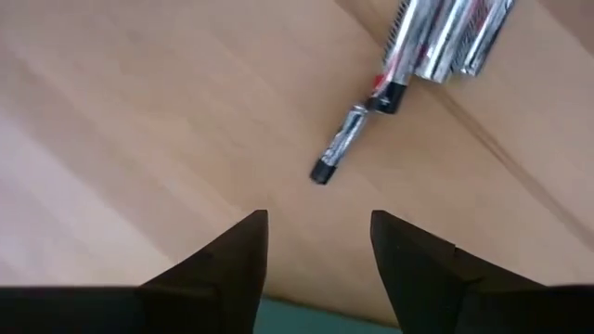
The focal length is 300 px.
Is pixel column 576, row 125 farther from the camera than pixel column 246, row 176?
no
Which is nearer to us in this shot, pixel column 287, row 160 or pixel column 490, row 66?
pixel column 490, row 66
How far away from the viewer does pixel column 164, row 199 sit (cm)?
~19.1 cm
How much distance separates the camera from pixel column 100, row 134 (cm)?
~18.8 cm
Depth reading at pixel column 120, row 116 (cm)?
~17.9 cm
